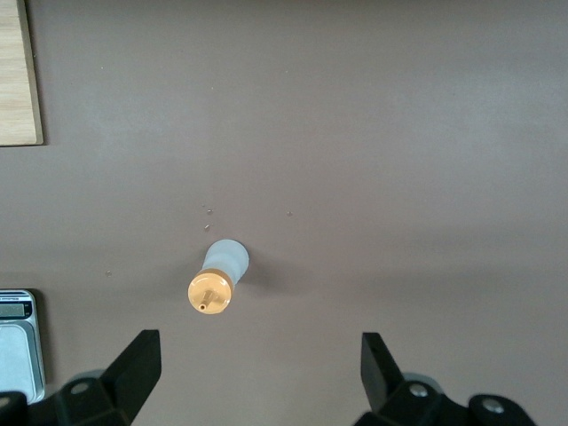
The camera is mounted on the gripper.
> Gripper pointing at the bottle with under 4.5cm of offset from its axis? Yes or no?
No.
> From the fingertips, how far forward (along the gripper axis) is the bottle? Answer in cm.
24.2cm.
